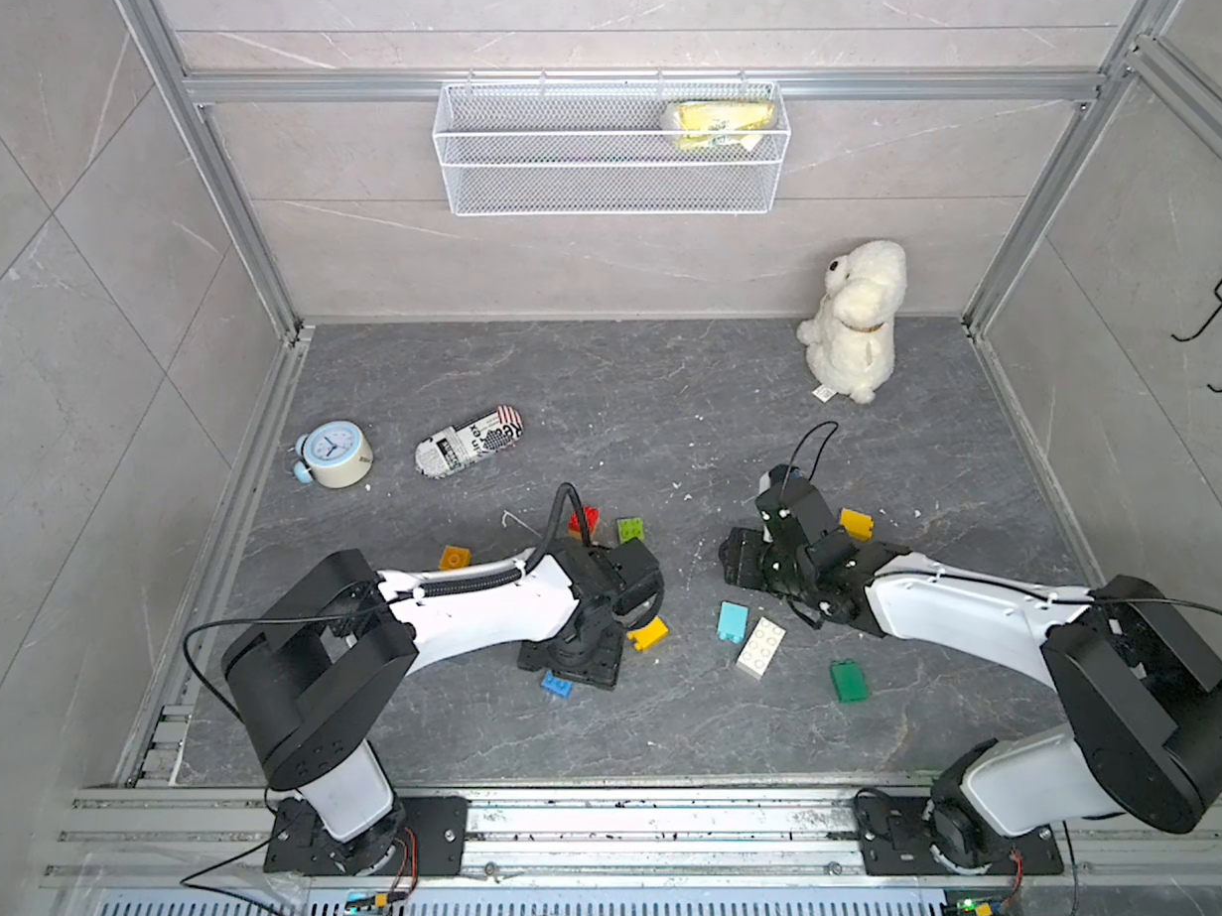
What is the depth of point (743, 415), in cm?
110.5
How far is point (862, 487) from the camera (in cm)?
102.6
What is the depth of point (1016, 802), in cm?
59.7
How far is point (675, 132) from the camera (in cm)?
88.3
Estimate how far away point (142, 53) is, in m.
0.88
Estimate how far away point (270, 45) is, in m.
0.91
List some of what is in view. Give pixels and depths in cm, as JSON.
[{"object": "tape roll", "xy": [337, 456], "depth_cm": 101.0}, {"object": "green flat lego brick", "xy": [849, 679], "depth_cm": 84.4}, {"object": "small toy car", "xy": [452, 450], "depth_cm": 102.6}, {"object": "yellow sponge in basket", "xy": [707, 123], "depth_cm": 86.4}, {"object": "white long lego brick", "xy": [756, 656], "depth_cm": 85.5}, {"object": "cyan lego brick", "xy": [734, 618], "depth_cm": 89.2}]
